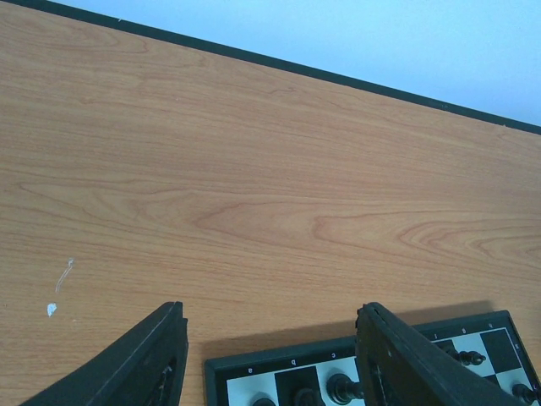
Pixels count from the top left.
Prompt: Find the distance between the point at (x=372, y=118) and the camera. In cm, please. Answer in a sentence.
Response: The point at (x=372, y=118) has a depth from the camera of 39.7 cm.

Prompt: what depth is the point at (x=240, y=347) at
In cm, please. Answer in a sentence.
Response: In camera coordinates, the point at (x=240, y=347) has a depth of 24.3 cm.

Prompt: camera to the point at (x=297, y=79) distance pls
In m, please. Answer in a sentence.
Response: From where the picture was taken, the point at (x=297, y=79) is about 0.390 m away.

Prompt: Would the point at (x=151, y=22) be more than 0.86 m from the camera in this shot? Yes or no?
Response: no

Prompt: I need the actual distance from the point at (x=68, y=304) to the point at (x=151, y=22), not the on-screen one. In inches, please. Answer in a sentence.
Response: The distance of the point at (x=68, y=304) from the point at (x=151, y=22) is about 13.0 in.

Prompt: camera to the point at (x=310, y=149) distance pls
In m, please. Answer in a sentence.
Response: From the lens, the point at (x=310, y=149) is about 0.348 m away.

